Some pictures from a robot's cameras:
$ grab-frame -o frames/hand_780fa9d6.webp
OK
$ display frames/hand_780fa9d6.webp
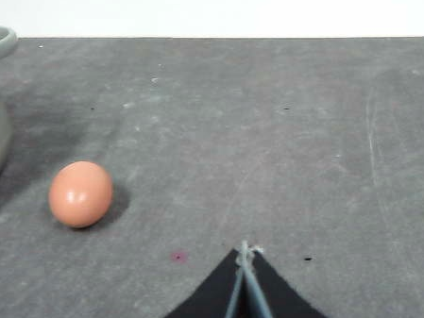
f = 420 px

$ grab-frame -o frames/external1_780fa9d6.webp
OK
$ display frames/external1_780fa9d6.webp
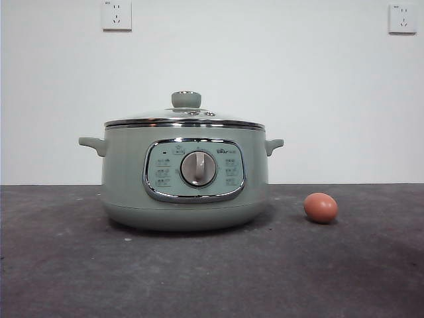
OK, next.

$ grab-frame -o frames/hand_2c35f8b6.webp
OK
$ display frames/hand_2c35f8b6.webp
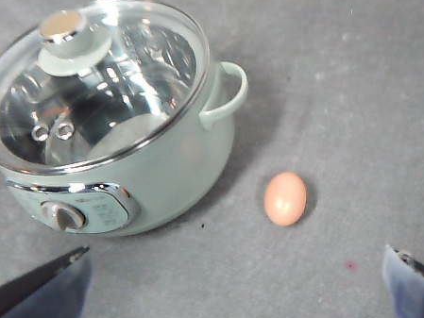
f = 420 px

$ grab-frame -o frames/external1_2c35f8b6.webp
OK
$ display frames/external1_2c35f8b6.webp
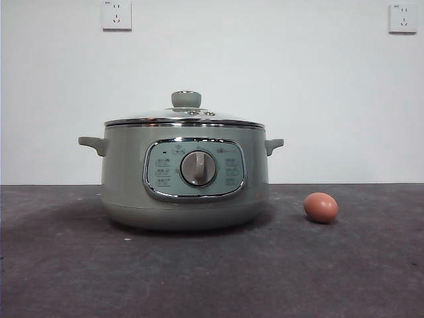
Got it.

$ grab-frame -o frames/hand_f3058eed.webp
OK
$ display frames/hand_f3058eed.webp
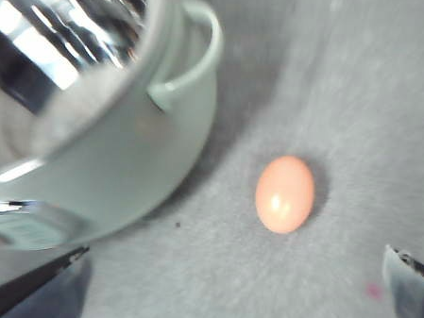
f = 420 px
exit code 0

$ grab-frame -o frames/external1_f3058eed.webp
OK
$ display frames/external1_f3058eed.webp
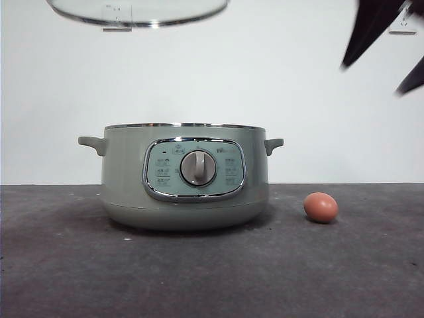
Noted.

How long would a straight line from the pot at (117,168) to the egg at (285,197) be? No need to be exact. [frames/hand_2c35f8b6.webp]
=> The distance is about 6 inches.
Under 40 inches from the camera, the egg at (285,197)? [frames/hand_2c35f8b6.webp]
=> yes
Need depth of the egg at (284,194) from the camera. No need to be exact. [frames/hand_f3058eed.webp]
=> It's about 12 inches away.
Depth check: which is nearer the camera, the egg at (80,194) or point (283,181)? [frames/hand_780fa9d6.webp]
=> Pretty sure it's the egg at (80,194).
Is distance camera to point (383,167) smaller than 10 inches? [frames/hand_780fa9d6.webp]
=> no
